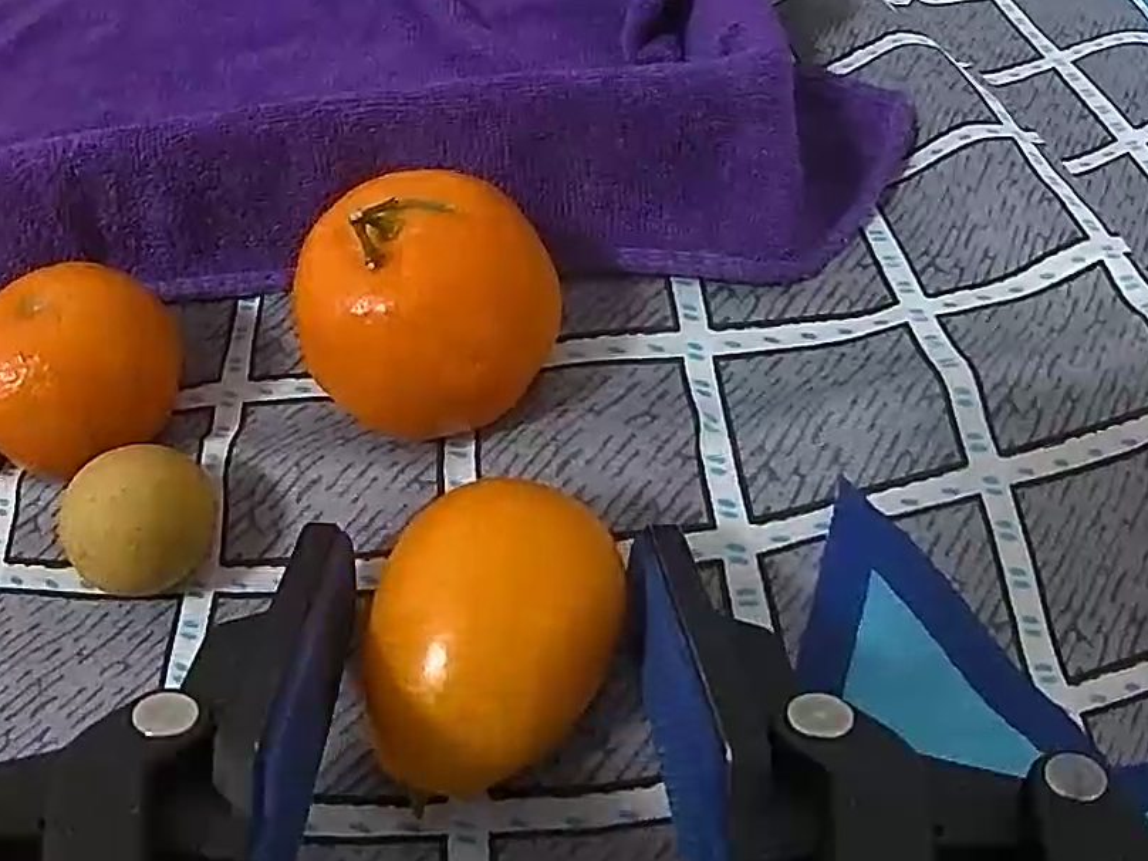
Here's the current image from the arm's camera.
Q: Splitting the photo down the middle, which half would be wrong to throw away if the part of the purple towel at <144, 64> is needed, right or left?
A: Left.
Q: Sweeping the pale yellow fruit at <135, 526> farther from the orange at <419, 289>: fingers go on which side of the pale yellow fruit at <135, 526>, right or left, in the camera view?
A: Right.
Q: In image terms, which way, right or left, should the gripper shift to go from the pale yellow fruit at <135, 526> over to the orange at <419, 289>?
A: Right.
